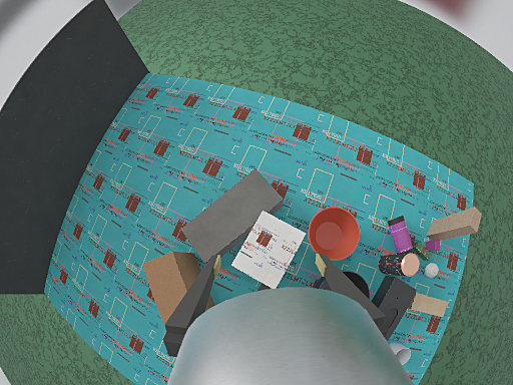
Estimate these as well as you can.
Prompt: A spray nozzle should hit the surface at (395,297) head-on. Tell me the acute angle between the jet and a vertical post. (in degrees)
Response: 0

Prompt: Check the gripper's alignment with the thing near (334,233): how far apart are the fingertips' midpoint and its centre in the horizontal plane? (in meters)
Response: 0.152

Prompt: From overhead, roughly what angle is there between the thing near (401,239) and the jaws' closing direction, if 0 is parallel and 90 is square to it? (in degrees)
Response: 77

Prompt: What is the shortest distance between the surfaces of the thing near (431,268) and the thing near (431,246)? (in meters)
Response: 0.035

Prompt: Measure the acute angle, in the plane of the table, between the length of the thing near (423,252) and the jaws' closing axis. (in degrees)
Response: 44

